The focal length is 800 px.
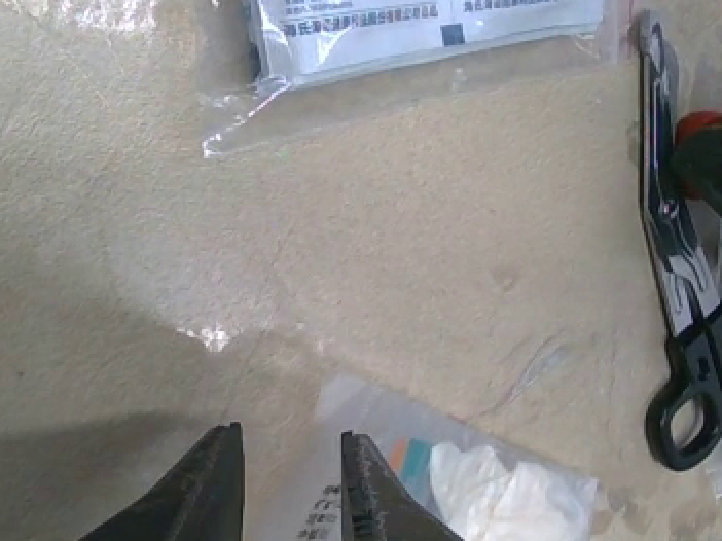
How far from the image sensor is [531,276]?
8.33 inches

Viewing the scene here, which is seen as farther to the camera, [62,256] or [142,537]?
[62,256]

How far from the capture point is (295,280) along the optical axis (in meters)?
0.17

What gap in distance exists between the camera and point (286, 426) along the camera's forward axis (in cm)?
17.3

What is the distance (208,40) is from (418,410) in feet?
0.32

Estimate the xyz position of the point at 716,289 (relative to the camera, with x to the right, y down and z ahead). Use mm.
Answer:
(114, 6, 260)

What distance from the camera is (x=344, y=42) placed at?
0.15 meters

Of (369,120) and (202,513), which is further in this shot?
(369,120)

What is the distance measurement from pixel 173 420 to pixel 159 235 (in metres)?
0.04

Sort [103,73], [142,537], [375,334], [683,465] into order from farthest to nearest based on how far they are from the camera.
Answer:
[683,465] → [375,334] → [103,73] → [142,537]

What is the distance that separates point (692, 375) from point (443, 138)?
12.9cm

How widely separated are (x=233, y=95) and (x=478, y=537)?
0.13 meters

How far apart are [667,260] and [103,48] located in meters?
0.17

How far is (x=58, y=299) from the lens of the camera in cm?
13.9

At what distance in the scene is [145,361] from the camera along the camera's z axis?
0.15 m

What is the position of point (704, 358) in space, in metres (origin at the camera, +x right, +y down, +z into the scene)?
(0.110, 0.028, 0.258)

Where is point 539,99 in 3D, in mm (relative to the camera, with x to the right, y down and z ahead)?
(44, -42, 202)

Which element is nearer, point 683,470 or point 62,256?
point 62,256

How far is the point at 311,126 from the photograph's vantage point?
0.537 ft

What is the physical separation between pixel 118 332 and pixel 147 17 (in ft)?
0.18

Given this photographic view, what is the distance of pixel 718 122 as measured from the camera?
0.24 meters

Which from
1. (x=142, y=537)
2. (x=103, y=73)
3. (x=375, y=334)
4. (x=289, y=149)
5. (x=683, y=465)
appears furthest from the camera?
(x=683, y=465)

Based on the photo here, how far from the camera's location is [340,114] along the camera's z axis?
0.17 m
